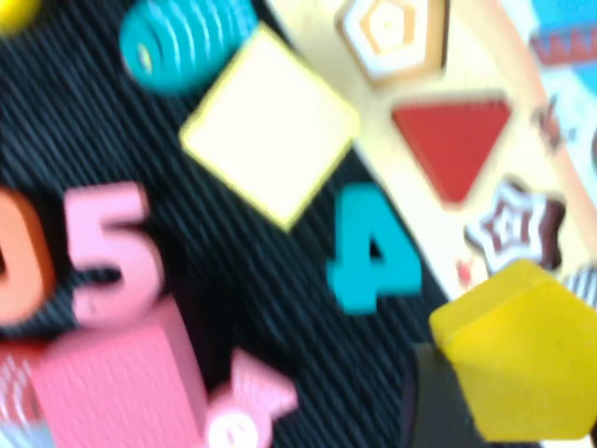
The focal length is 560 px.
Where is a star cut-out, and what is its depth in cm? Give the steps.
Position in the image: (513, 227)
Edge pixels: (468, 224), (559, 231)
Size in pixels = sqrt((559 - 468)^2 + (231 - 224)^2) = 91 px
Real size ≈ 3.0 cm
Depth = focal length * real size / size in pixels = 560 * 3.0 / 91 = 18.5 cm
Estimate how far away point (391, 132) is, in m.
0.177
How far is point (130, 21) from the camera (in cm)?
16.5
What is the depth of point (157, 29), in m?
0.163
